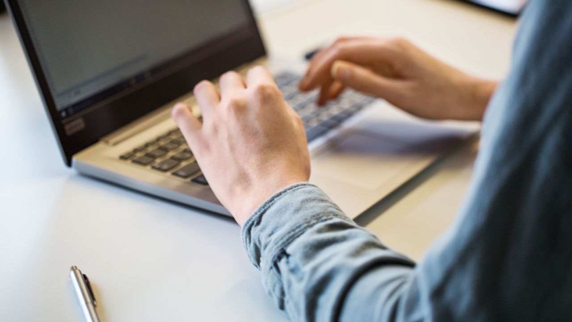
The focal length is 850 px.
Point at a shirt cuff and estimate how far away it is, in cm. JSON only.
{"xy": [286, 221], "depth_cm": 61.6}
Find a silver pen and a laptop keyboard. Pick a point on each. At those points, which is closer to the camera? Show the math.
Silver pen: at (84, 294), depth ≈ 64.5 cm
Laptop keyboard: at (302, 102), depth ≈ 89.5 cm
Comparison: 64.5 < 89.5
Closer to the camera: silver pen
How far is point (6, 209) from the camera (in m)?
0.76
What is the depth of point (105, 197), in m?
0.77
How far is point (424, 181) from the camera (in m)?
0.78
